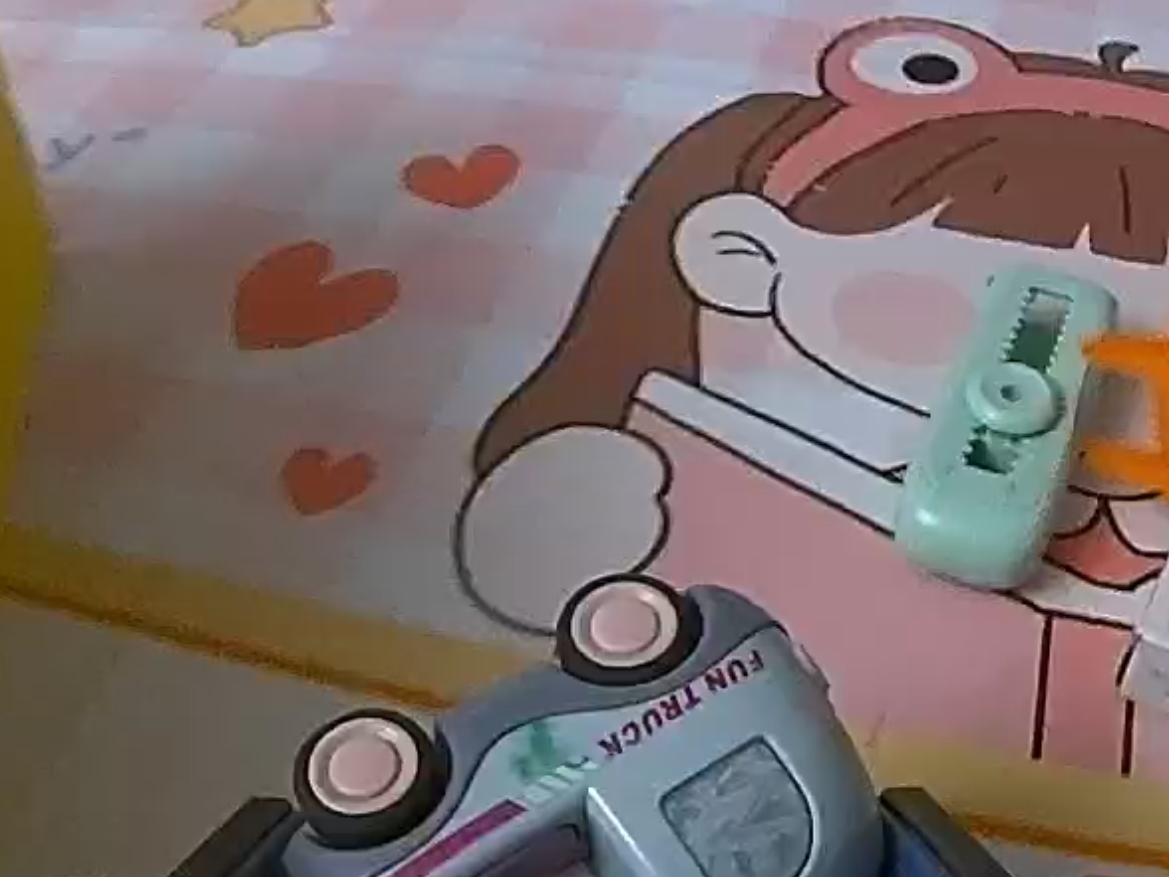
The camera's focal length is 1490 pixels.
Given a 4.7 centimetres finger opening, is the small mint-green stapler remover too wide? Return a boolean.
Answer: false
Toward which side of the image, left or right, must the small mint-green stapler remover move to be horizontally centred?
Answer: left
